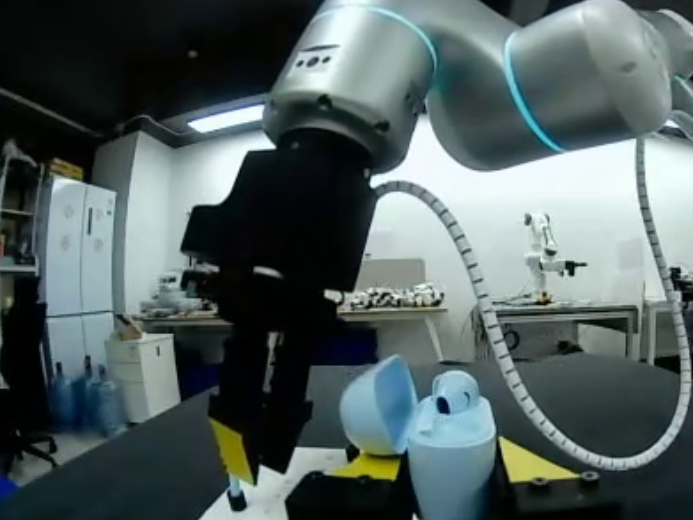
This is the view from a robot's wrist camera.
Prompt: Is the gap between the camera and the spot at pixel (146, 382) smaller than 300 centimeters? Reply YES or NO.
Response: YES

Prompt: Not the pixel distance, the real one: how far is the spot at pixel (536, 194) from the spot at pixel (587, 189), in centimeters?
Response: ~51 centimeters

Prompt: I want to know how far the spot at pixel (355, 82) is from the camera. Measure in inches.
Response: ~7 inches

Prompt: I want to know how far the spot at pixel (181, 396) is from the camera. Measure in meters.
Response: ~2.66 meters

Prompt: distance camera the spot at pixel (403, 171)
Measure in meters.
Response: ~3.19 meters

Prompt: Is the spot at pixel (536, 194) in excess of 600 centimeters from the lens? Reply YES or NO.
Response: NO

